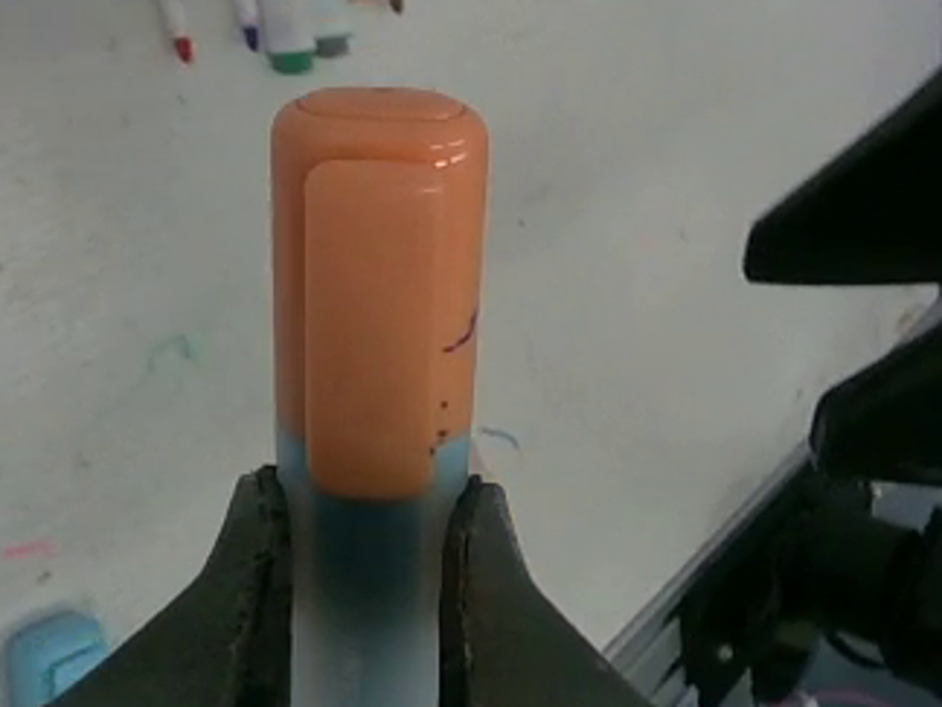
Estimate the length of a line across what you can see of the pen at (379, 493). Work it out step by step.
True size ≈ 2.0 cm
Edge pixels: (286, 493), (460, 493)
Apparent size = 460 - 286 = 174 px
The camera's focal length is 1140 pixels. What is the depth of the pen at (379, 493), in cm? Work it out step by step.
Depth = focal length × true size / apparent size = 1140 × 2.0 / 174 = 13.1 cm
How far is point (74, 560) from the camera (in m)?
0.29
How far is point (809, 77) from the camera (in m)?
0.56
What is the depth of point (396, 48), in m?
0.35
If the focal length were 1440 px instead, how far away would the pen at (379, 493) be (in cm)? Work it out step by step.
Depth = focal length × true size / apparent size = 1440 × 2.0 / 174 = 16.6 cm
